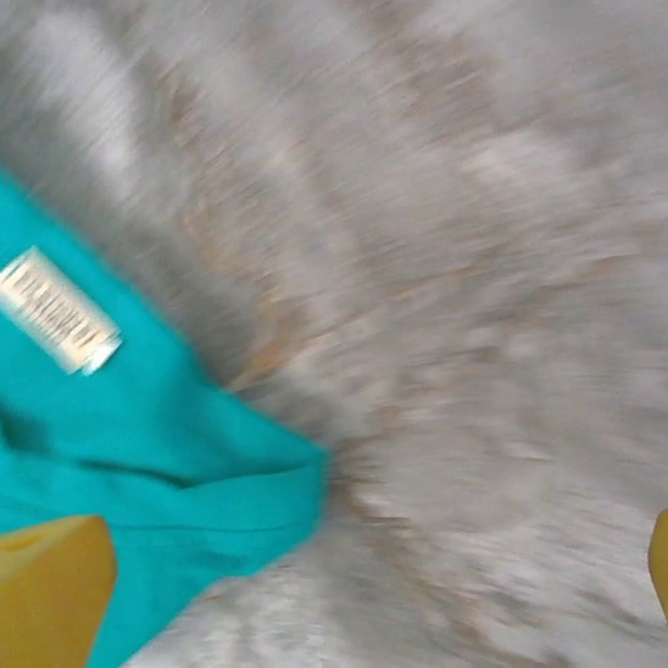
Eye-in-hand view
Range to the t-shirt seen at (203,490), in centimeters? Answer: roughly 15.6 centimeters
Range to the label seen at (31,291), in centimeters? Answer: roughly 16.7 centimeters
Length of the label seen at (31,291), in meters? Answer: roughly 0.044 meters
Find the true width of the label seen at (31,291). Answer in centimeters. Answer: roughly 1.9 centimeters
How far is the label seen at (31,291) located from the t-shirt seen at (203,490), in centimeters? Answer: roughly 8.2 centimeters
